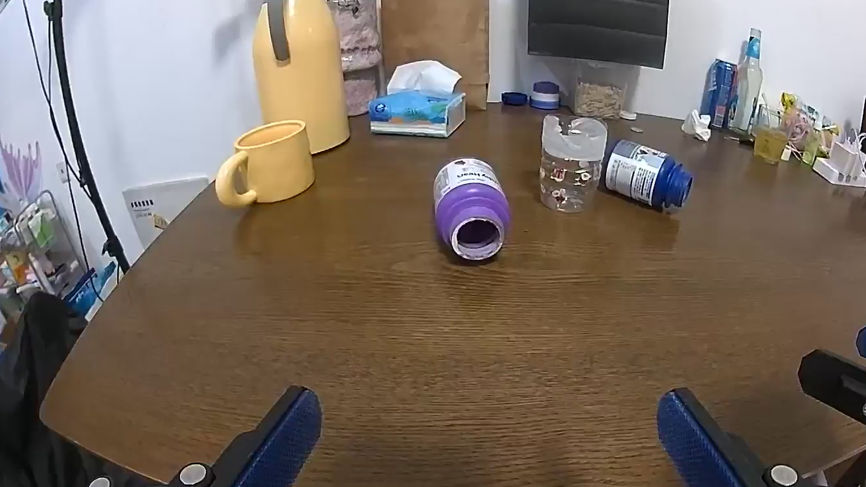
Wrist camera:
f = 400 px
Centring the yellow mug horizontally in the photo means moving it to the right.
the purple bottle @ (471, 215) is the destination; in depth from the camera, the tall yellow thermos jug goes closer
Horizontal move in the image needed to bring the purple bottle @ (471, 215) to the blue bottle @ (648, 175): right.
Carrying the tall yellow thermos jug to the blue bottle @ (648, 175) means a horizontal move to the right in the frame.
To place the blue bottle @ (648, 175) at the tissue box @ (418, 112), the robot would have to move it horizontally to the left in the image.
